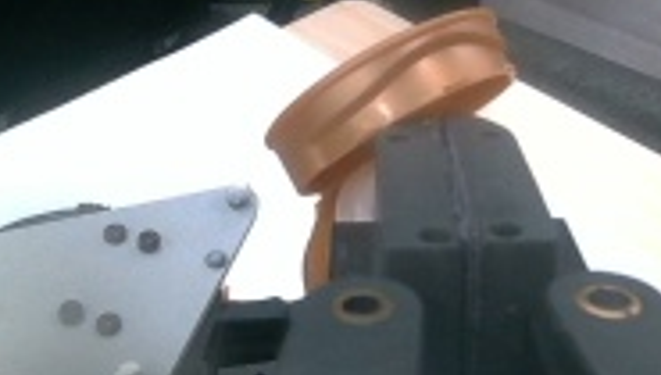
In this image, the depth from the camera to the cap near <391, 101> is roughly 0.140 meters.
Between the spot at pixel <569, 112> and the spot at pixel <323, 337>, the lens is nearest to the spot at pixel <323, 337>.
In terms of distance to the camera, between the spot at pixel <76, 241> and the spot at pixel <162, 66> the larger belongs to the spot at pixel <162, 66>.
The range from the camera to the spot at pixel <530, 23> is 1.855 meters.
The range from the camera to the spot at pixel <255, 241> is 0.446 meters.
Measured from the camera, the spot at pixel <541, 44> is 1.798 meters away.
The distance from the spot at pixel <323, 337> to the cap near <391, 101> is 0.078 meters.
